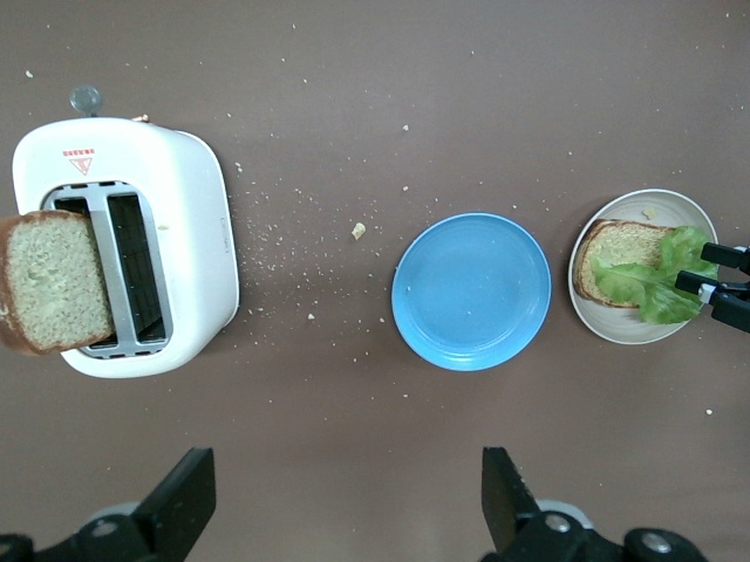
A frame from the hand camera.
true width of the blue plate seen at 472,283:
19.6 centimetres.
depth to the bread slice seen at 53,292:
33.4 centimetres.
the blue plate seen at 472,283 depth:
56.9 centimetres.
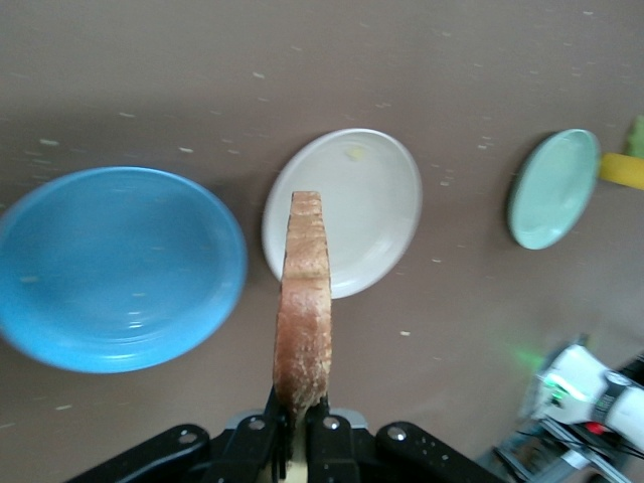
true width of the bread slice seen at 303,334:
1.6 centimetres.
depth to the bread slice seen at 303,334:
12.0 centimetres.
the blue plate seen at 124,259 depth:
34.7 centimetres.
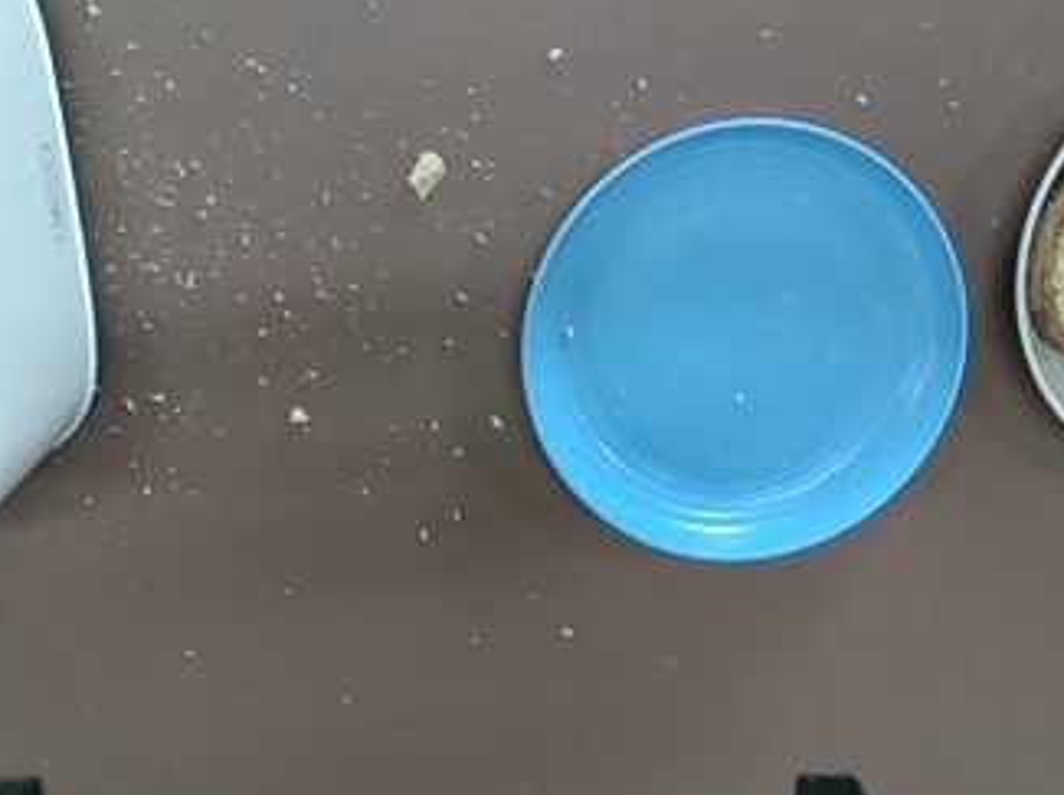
depth to the blue plate seen at 744,318:
56.9 centimetres.
